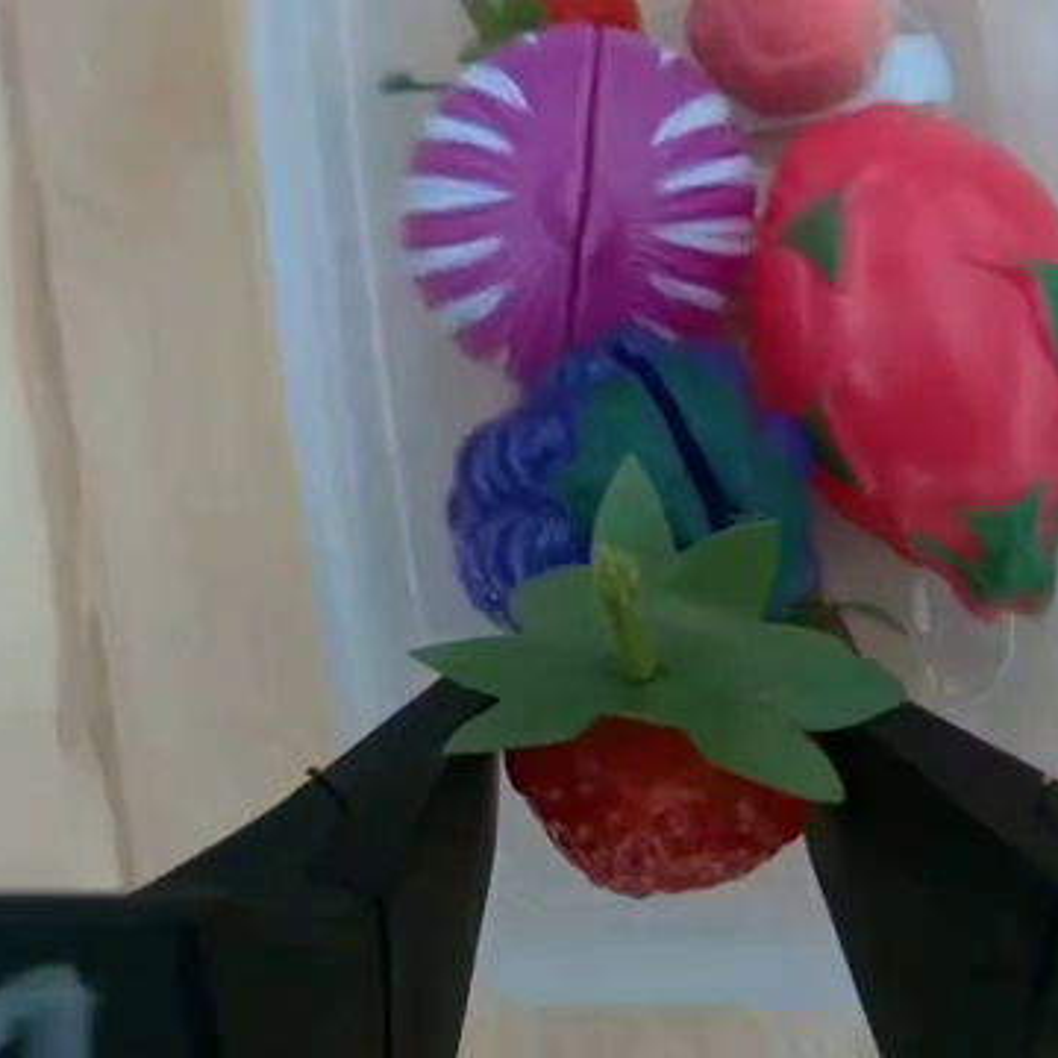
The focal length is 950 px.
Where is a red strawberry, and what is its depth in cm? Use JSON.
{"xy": [659, 824], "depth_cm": 8.3}
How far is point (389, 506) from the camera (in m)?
0.183
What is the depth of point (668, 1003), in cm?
17.4
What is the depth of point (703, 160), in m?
0.129
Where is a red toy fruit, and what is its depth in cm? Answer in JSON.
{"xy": [936, 342], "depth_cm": 11.7}
